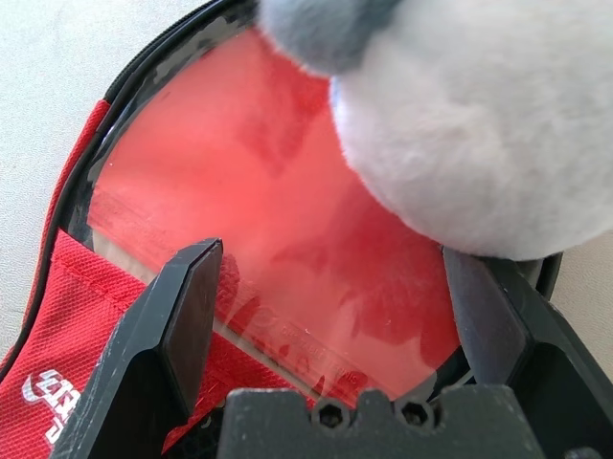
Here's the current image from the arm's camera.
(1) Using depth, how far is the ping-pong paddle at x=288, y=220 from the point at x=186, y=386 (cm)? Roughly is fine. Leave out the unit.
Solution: 7
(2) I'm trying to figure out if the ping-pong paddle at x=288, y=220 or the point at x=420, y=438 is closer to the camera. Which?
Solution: point at x=420, y=438
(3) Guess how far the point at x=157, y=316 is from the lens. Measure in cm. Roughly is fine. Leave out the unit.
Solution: 8
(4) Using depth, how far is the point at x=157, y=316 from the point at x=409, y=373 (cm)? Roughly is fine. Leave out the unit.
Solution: 8
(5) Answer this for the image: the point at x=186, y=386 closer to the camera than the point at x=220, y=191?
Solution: yes
